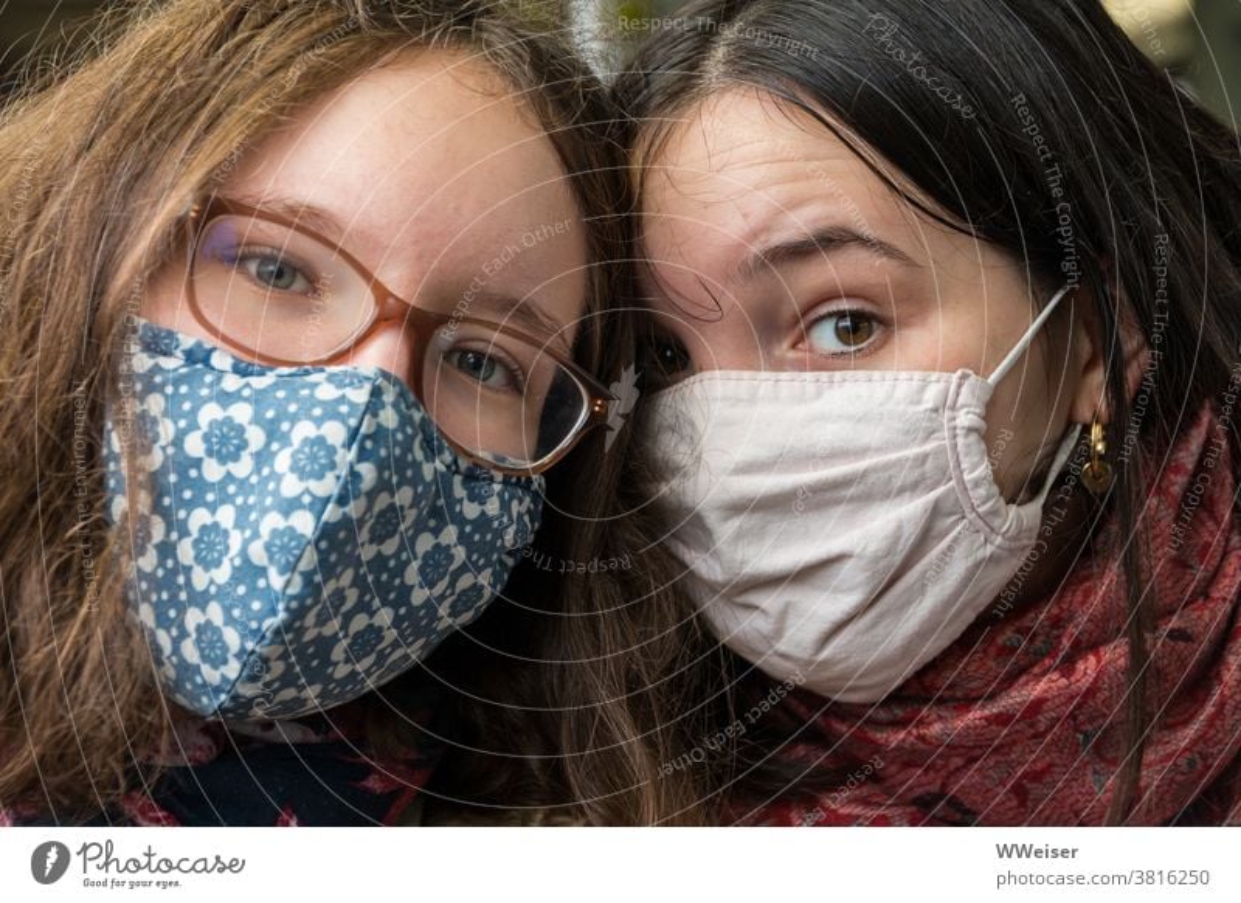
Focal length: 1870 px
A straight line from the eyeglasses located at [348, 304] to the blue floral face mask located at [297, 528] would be 6.9 centimeters long.
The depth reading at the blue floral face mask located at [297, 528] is 53.9 centimeters.
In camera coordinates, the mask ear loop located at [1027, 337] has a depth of 60.2 centimeters.
